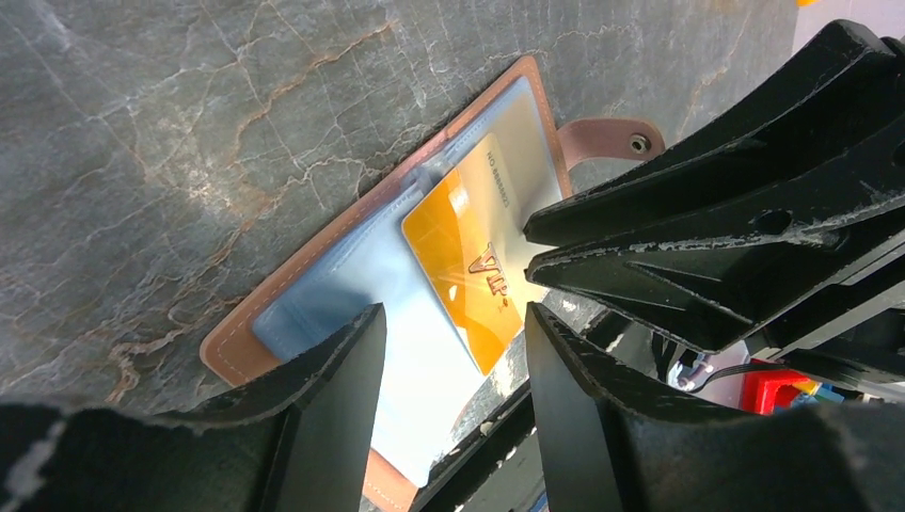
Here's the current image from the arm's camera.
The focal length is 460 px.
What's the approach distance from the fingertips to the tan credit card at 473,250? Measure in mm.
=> 30 mm.
